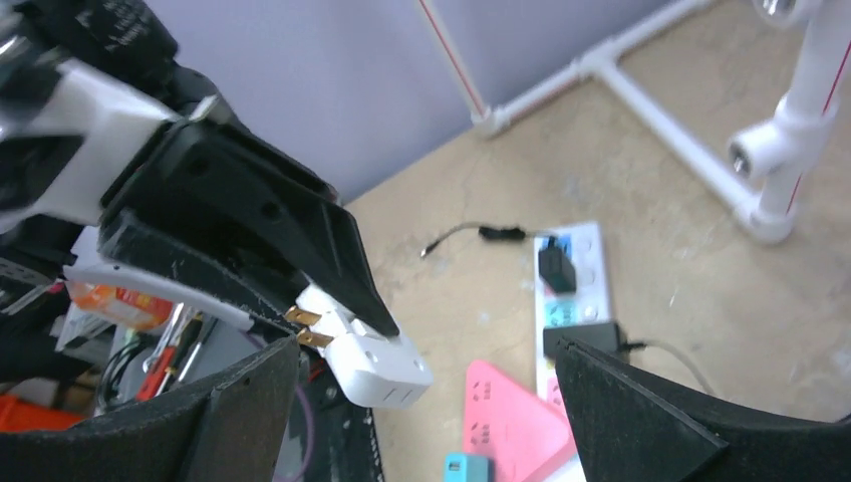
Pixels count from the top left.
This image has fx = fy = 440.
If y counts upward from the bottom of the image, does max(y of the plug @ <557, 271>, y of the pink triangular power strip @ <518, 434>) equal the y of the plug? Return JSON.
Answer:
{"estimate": "yes"}
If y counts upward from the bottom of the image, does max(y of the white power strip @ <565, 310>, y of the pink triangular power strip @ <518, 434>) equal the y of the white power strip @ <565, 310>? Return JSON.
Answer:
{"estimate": "yes"}
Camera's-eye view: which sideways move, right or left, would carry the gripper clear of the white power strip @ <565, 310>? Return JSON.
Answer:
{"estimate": "left"}
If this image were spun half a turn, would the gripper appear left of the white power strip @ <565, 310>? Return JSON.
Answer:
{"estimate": "no"}
